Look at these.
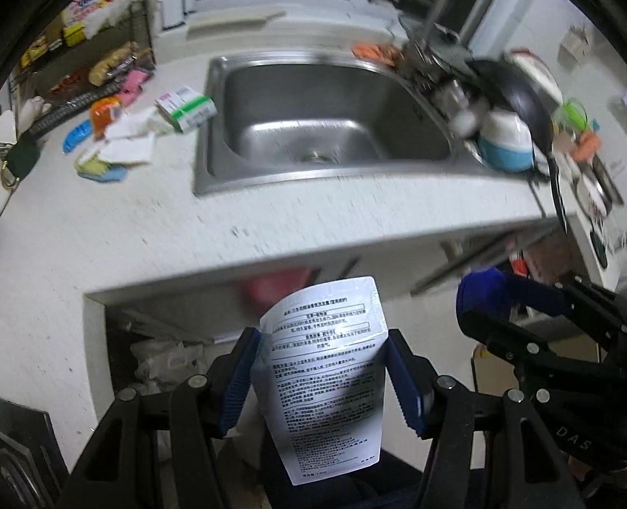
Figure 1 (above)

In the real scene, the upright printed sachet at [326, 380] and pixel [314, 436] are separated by 3.4 centimetres, point to point.
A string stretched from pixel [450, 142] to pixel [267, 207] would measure 35.6 centimetres.
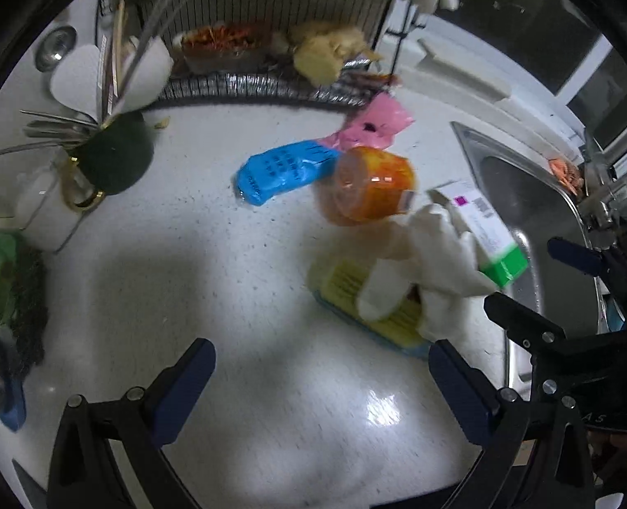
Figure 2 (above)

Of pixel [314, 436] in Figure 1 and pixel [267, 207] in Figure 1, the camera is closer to pixel [314, 436] in Figure 1.
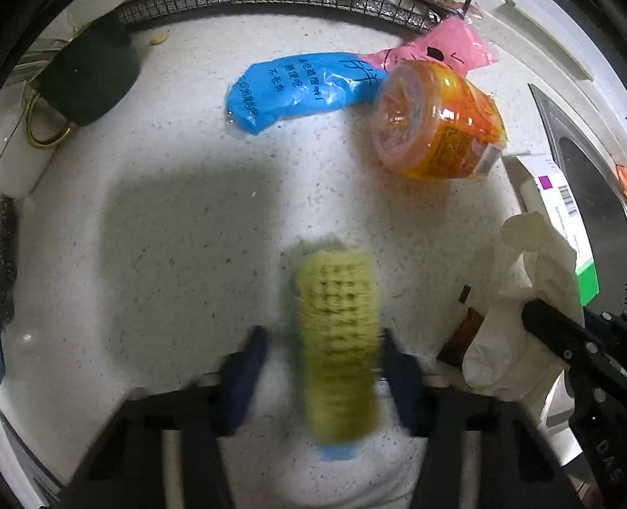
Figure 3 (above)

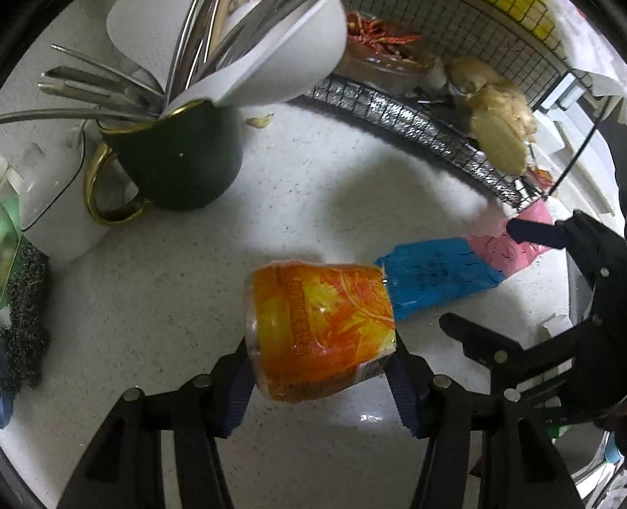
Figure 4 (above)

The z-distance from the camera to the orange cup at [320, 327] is 8.1 centimetres.
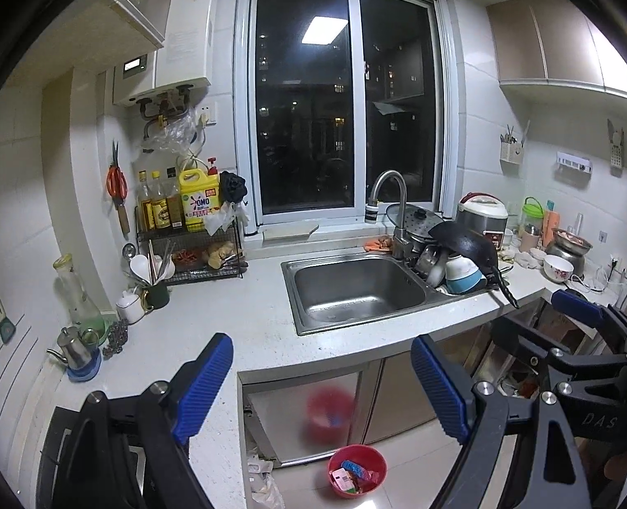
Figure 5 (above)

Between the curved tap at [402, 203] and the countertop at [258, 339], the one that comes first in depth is the countertop.
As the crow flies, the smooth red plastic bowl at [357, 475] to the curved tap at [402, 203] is 105.7 centimetres.
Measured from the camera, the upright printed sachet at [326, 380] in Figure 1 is 10.1 centimetres away.
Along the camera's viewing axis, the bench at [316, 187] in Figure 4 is 17.2 centimetres out.
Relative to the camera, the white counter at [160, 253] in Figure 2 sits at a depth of 19.2 centimetres.
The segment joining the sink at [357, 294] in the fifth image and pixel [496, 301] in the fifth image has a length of 53.9 centimetres.
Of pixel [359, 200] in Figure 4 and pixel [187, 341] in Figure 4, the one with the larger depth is pixel [359, 200] in Figure 4.
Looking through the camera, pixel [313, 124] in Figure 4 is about 19.2 centimetres away.
